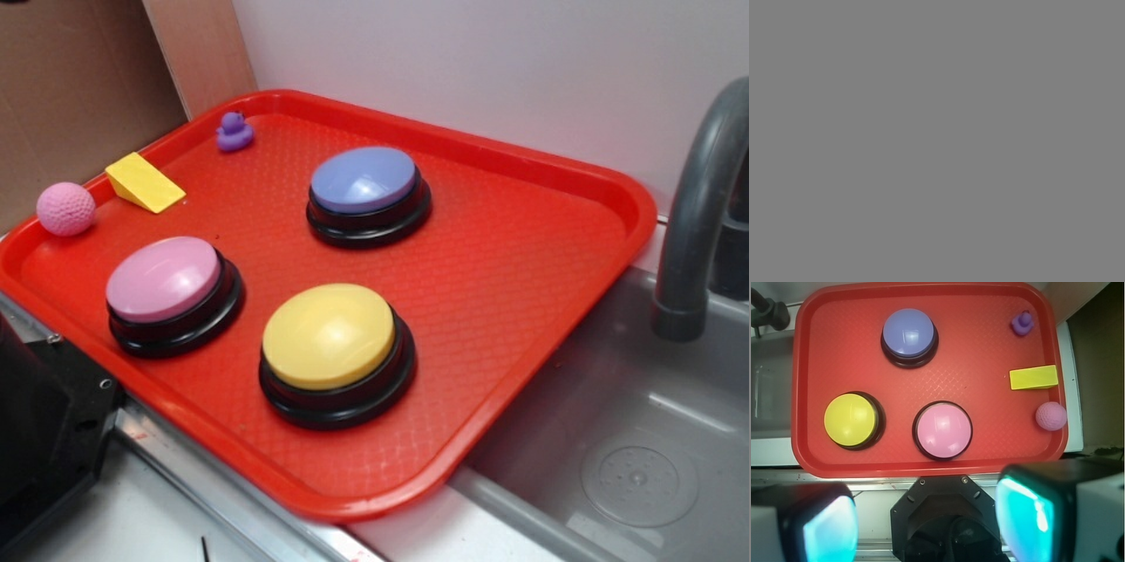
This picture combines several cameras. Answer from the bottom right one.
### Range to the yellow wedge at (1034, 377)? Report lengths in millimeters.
About 286 mm.

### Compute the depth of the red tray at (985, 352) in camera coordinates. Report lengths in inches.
Its depth is about 12.0 in.

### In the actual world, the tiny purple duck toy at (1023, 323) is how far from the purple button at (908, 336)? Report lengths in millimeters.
Estimated: 178 mm.

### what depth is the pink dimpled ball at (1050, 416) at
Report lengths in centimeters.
About 27.0 cm.

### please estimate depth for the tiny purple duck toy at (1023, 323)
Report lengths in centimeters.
It's about 28.8 cm away.

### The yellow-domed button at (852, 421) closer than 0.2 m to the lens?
no

